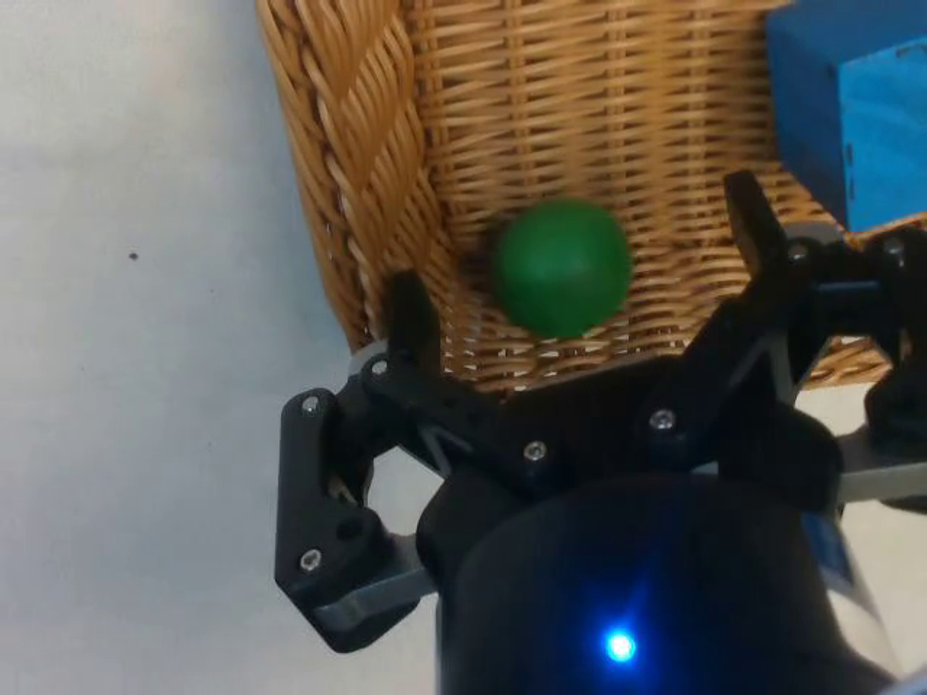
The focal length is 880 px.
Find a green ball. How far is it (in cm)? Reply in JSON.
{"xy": [561, 268], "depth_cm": 26.2}
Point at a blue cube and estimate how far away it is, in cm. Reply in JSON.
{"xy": [855, 112], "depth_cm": 22.2}
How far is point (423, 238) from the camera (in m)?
0.28
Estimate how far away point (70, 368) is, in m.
0.33
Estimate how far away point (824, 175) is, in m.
0.24
